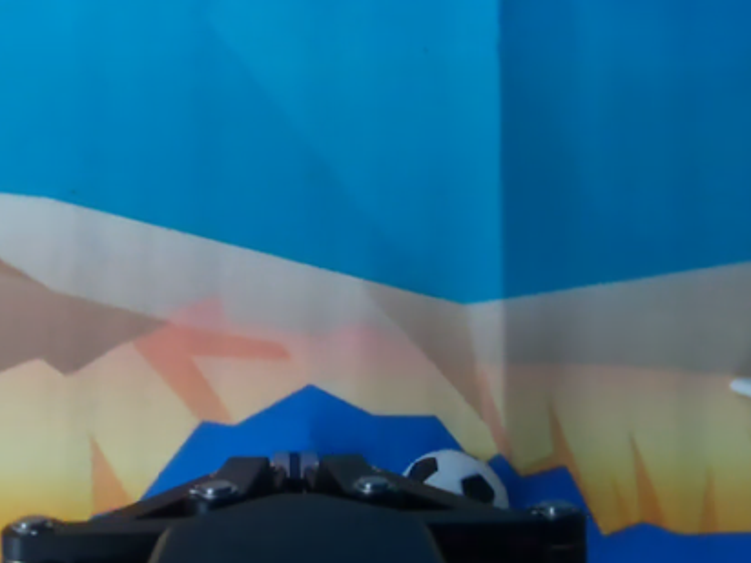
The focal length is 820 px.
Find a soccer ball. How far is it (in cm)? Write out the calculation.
Pixel: (447, 470)
Opposite edges: (416, 459), (504, 487)
Size in the image = sqrt((504 - 416)**2 + (487 - 459)**2) = 92 px
Physical size ~ 2.9 cm
Distance from the camera = focal length * physical size / size in the image = 820 * 2.9 / 92 = 25.8 cm
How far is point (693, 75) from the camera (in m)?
0.280
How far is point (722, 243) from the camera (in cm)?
27.6
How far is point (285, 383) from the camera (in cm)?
27.9
